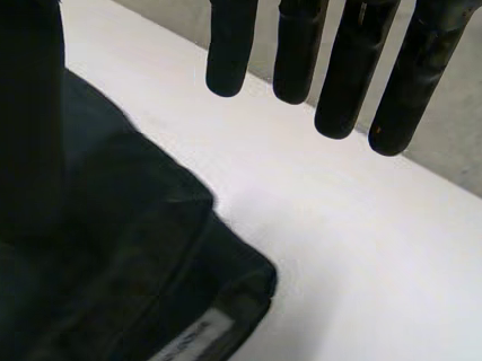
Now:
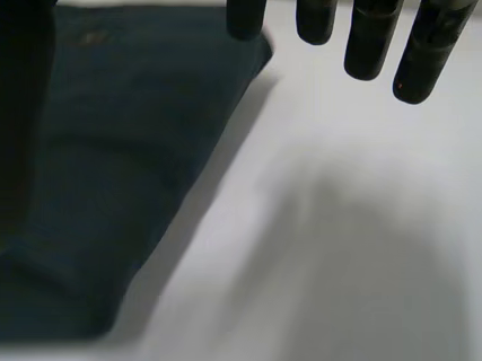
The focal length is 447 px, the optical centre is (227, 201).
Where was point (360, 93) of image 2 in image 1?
[268, 240]
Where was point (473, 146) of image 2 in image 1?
[353, 357]
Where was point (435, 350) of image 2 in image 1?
out of view
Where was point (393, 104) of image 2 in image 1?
[295, 267]
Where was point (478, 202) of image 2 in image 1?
out of view
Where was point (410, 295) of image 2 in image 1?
out of view
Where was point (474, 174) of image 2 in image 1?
out of view
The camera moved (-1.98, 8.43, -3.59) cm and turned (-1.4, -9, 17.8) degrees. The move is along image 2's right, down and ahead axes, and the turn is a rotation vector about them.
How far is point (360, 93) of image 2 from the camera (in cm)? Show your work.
Match in image 1: (268, 240)
Lens distortion: small
With the camera's turn undone = (268, 240) rotated by (1.4, 9, -17.8) degrees = (348, 204)
Disparity in y = 204 - 93 = 111 px
Pixels from centre = 204 - 201 = 3 px
Depth = (focal length · move down - pixels from centre · move ahead) / disparity = (447 · 8.43 - 3 · (-3.59)) / 111 = (3768.21 - (-10.77)) / 111 = 3778.98 / 111 = 34.0 cm
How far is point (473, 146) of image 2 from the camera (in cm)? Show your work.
Match in image 1: (353, 357)
Lens distortion: small
With the camera's turn undone = (353, 357) rotated by (1.4, 9, -17.8) degrees = (474, 295)
Disparity in y = 295 - 146 = 149 px
Pixels from centre = 295 - 201 = 94 px
Depth = (focal length · move down - pixels from centre · move ahead) / disparity = (447 · 8.43 - 94 · (-3.59)) / 149 = (3768.21 - (-337.46)) / 149 = 4105.67 / 149 = 27.6 cm
